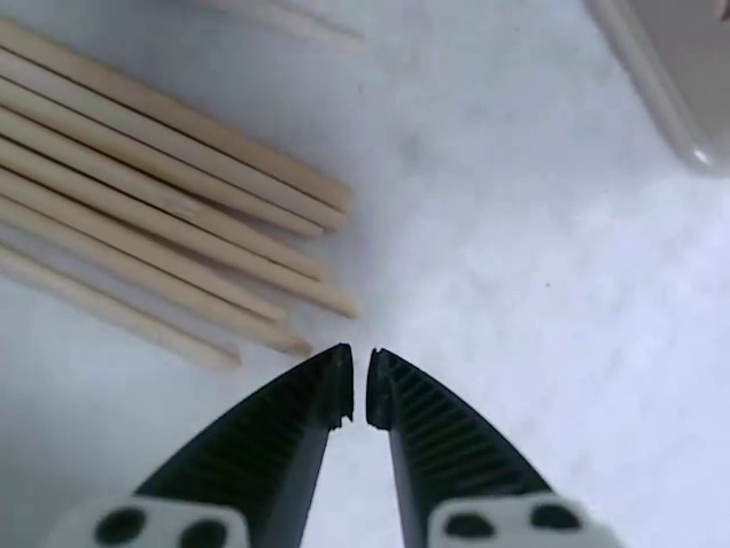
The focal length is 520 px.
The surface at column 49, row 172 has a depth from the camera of 127 mm.
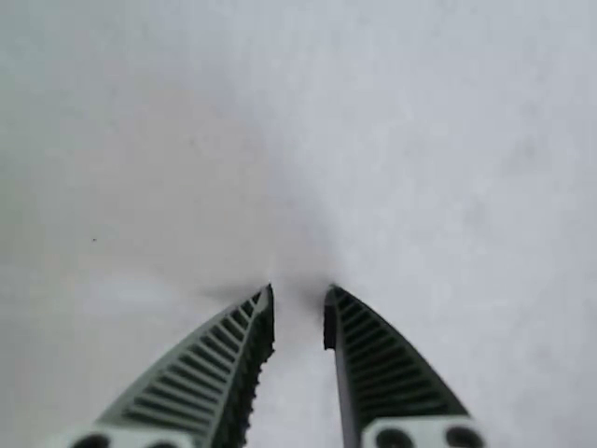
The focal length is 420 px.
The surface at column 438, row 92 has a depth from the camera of 110 mm.
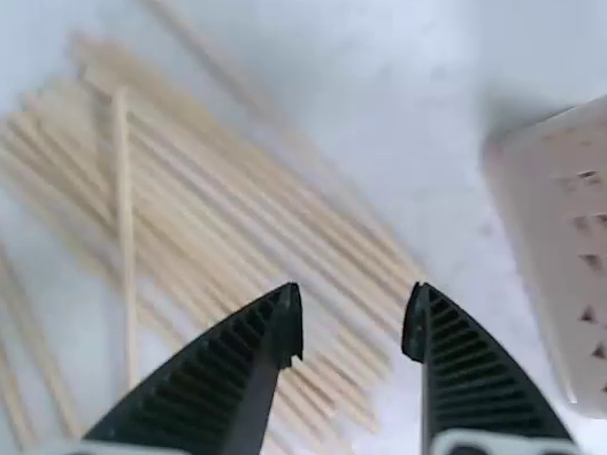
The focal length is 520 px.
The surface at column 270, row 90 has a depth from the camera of 239 mm.
